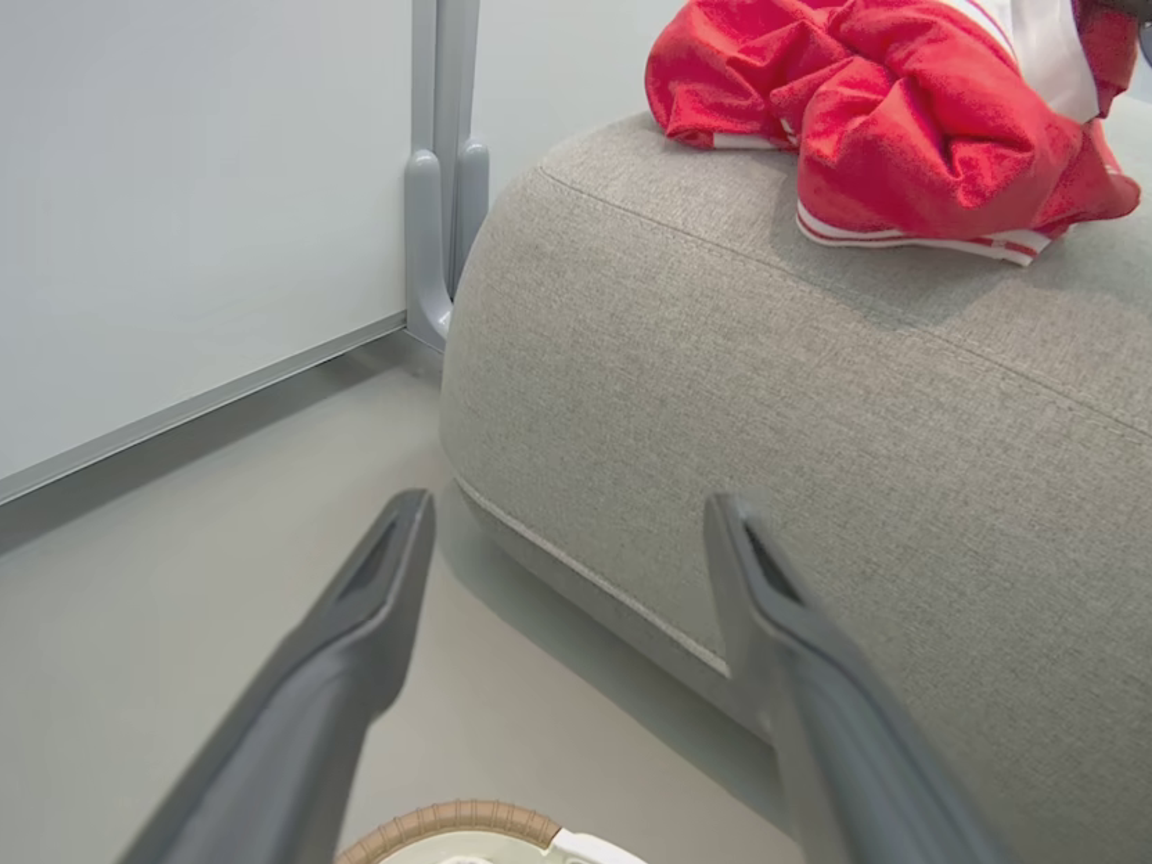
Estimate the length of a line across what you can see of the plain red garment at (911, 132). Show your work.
Physical size ≈ 19.0 cm
Opposite edges: (666, 132), (1100, 132)
Apparent size = 1100 - 666 = 434 px
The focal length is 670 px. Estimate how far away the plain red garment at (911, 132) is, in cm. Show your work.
Distance = focal length × physical size / apparent size = 670 × 19.0 / 434 = 29.3 cm
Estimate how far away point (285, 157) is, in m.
0.52
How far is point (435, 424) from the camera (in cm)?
70.2
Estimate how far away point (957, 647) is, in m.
0.29
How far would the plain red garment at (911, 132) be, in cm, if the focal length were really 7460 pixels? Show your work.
Distance = focal length × physical size / apparent size = 7460 × 19.0 / 434 = 326.6 cm
